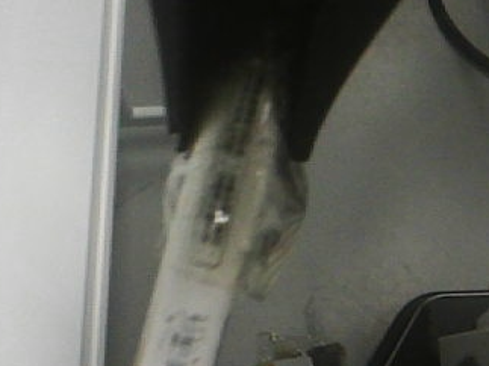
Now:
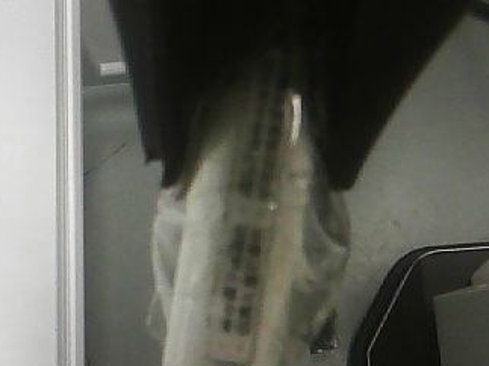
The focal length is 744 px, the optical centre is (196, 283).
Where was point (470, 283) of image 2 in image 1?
[475, 326]
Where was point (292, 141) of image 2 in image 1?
moved
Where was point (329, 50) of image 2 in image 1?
moved
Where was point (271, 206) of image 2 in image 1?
moved
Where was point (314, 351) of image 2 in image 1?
out of view
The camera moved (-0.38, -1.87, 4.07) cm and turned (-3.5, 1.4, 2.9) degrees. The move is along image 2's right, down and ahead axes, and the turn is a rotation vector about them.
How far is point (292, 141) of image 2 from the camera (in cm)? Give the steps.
In image 1: it moved, so can't triangulate
Estimated depth ≈ 10.2 cm
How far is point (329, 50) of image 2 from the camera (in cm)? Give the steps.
In image 1: it moved, so can't triangulate
Estimated depth ≈ 9.3 cm
